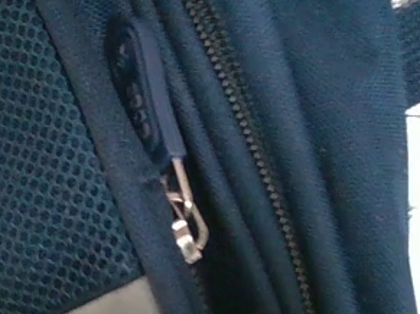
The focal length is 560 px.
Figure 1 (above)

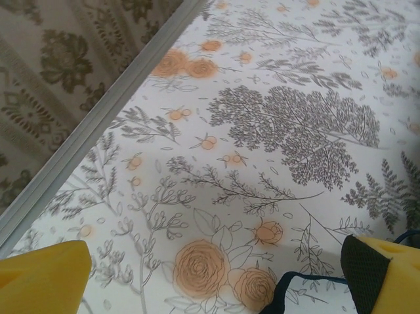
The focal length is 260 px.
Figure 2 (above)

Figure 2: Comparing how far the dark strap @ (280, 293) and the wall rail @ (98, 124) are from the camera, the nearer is the dark strap.
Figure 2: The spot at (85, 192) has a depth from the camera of 22 cm.
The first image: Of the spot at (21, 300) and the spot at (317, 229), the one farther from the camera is the spot at (317, 229).
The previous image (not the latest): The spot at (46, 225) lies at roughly 9 cm from the camera.
